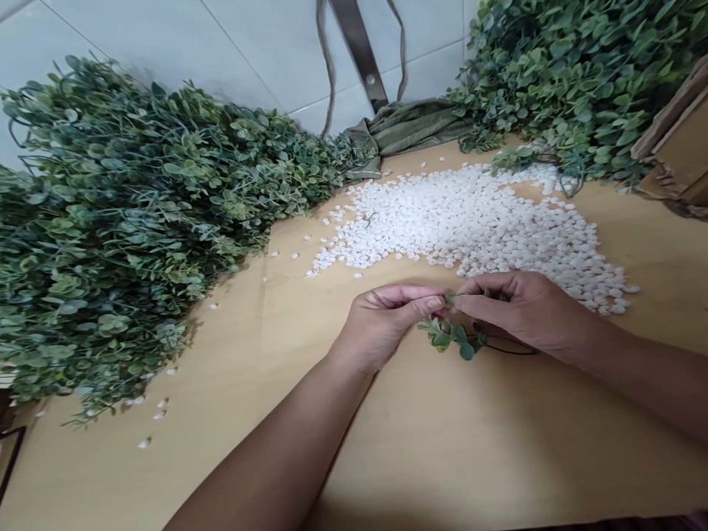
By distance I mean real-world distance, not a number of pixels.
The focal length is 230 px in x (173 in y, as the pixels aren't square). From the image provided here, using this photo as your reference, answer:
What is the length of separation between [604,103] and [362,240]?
1.088 ft

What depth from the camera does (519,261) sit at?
20.6 cm

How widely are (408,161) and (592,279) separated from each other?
359 millimetres

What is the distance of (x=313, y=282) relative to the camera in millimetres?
320

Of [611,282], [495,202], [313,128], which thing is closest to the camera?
[611,282]

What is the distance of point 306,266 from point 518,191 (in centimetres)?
30.8

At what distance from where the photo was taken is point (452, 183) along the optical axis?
0.998 ft

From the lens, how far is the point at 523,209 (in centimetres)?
24.2

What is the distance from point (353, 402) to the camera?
7.25 inches

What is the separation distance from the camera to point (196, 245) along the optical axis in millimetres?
409

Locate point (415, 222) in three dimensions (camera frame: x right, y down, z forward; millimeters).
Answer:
(81, -74, 293)

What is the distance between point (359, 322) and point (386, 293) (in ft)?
0.129

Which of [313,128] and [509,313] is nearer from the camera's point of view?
[509,313]

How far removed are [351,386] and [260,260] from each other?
317mm

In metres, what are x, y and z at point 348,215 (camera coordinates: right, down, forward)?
(-0.006, -0.104, 0.368)

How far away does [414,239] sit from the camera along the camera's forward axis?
279 millimetres

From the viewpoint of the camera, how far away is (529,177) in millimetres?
266

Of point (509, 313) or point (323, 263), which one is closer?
point (509, 313)

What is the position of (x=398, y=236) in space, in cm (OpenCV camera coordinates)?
(5.8, -5.0, 29.4)

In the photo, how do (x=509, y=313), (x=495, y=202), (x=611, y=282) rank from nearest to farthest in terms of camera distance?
(x=509, y=313) → (x=611, y=282) → (x=495, y=202)

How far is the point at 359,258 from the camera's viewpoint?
1.000 feet

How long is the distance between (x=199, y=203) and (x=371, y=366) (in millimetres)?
375
